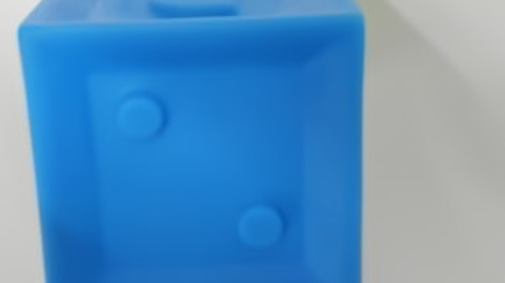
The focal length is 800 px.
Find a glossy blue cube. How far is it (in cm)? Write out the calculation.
Location: (196, 85)
Endpoints: (33, 142), (360, 134)
Size in pixels = √((360 - 33)² + (142 - 134)²) = 327 px
Real size ≈ 5.2 cm
Distance = focal length × real size / size in pixels = 800 × 5.2 / 327 = 12.7 cm
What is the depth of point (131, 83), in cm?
12.6
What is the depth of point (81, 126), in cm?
12.8
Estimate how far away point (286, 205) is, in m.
0.132
